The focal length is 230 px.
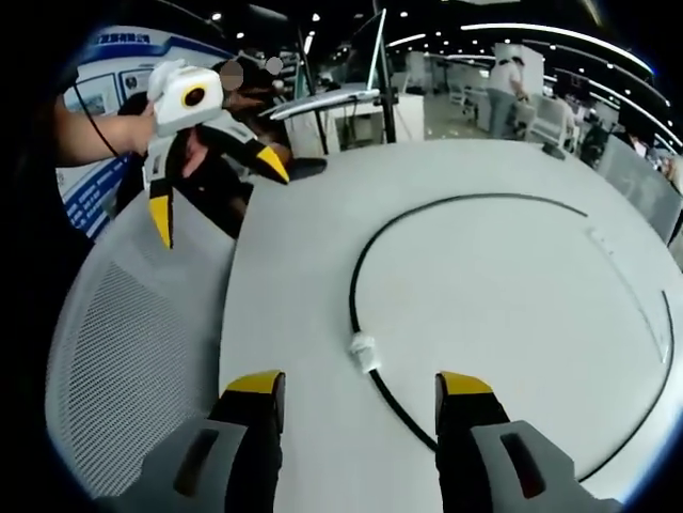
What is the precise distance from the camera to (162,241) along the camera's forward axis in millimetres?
214

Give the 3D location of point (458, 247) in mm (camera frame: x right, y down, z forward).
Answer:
(128, -22, 250)

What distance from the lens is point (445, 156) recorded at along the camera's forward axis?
1.456ft

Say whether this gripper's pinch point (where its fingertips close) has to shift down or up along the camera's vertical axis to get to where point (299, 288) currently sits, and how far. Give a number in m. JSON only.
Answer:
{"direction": "up", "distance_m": 0.037}

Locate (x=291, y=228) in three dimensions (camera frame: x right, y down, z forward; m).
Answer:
(-0.087, -0.054, 0.318)

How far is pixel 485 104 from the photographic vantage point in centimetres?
243.5

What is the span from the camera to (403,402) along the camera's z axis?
0.15 meters

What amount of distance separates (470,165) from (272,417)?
20.60 inches

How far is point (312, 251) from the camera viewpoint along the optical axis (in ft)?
0.91

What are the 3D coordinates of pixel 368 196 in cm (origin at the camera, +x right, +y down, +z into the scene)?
(2.8, -11.1, 35.1)

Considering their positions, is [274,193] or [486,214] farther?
[274,193]

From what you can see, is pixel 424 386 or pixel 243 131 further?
pixel 243 131

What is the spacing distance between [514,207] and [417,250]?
20.9 cm

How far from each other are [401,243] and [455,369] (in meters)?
0.16

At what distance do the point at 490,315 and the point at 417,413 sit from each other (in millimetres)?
113

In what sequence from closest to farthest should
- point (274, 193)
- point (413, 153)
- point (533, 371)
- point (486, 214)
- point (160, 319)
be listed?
1. point (533, 371)
2. point (160, 319)
3. point (486, 214)
4. point (274, 193)
5. point (413, 153)

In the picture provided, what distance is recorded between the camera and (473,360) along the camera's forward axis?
0.16 meters

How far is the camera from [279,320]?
0.703 feet

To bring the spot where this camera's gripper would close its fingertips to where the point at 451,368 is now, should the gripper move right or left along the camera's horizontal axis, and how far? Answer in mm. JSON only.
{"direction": "right", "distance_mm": 78}

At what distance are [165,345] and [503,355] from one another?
335 mm

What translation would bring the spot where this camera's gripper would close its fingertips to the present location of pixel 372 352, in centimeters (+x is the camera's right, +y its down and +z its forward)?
(1.4, 0.9, 5.0)

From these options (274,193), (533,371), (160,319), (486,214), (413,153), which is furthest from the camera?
(413,153)

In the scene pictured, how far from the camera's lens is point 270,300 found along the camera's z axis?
0.23m

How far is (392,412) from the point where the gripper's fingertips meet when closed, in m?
0.06

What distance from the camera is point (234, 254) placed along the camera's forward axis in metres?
0.32

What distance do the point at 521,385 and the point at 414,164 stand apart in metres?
0.43
